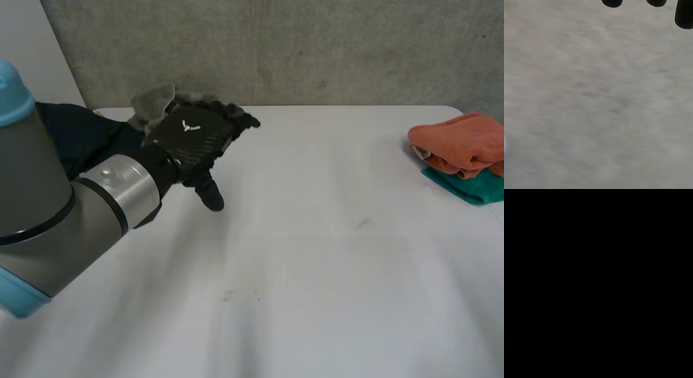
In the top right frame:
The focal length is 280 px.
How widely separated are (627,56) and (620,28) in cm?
6.1

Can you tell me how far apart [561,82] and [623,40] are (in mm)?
162

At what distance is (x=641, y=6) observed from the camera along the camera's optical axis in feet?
1.94

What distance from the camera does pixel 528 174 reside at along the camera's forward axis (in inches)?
24.70

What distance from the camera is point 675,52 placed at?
0.60 meters

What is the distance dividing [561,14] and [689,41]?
28.5 centimetres

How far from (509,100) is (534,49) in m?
0.12

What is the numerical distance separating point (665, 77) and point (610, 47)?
5.44 inches

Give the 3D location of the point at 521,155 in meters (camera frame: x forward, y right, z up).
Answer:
(0.622, -0.175, -0.139)

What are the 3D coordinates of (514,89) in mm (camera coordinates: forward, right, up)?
(606, -184, 11)

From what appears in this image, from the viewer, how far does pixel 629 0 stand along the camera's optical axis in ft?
1.93

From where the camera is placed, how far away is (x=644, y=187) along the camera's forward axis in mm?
635

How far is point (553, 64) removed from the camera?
60.1cm

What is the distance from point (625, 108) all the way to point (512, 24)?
0.31m

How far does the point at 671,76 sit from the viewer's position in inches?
23.92

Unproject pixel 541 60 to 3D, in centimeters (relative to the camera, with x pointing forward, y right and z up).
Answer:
(60.0, -12.3, 7.4)

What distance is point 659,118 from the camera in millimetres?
617

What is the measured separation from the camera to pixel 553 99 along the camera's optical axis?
23.99 inches
